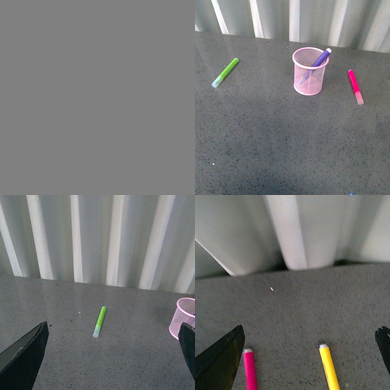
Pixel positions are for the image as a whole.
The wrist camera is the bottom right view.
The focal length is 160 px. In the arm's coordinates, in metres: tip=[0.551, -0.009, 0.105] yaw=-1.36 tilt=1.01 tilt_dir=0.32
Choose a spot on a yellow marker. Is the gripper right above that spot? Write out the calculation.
Yellow marker: pixel (328, 368)
Where the gripper would land: (317, 360)
Offset right in the picture ≈ 0.017 m
Offset up in the picture ≈ -0.013 m
Picture right, in the arm's axes = (cos(yaw), sin(yaw)) = (cos(-1.36), sin(-1.36)) = (0.209, -0.978)
Picture up, in the arm's axes = (-sin(yaw), cos(yaw)) = (0.978, 0.209)
Move = offset right × picture right + offset up × picture up = 0.017 × (0.209, -0.978) + (-0.013) × (0.978, 0.209) = (-0.009, -0.019) m
Goal = tip + move = (0.551, -0.009) + (-0.009, -0.019) = (0.542, -0.028) m
Length of the move = √((-0.009)² + (-0.019)²) = 0.021 m
Lined up (within 0.02 m)? 0.021 ≥ 0.02, so no
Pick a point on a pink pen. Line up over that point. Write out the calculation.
Pink pen: pixel (250, 369)
Where the gripper would land: (317, 360)
Offset right in the picture ≈ -0.111 m
Offset up in the picture ≈ -0.015 m
Picture right, in the arm's axes = (cos(yaw), sin(yaw)) = (cos(-1.36), sin(-1.36)) = (0.209, -0.978)
Picture up, in the arm's axes = (-sin(yaw), cos(yaw)) = (0.978, 0.209)
Move = offset right × picture right + offset up × picture up = -0.111 × (0.209, -0.978) + (-0.015) × (0.978, 0.209) = (-0.038, 0.105) m
Goal = tip + move = (0.551, -0.009) + (-0.038, 0.105) = (0.513, 0.096) m
Length of the move = √((-0.038)² + 0.105²) = 0.112 m
Lined up already (within 0.02 m)? 0.112 ≥ 0.02, so no
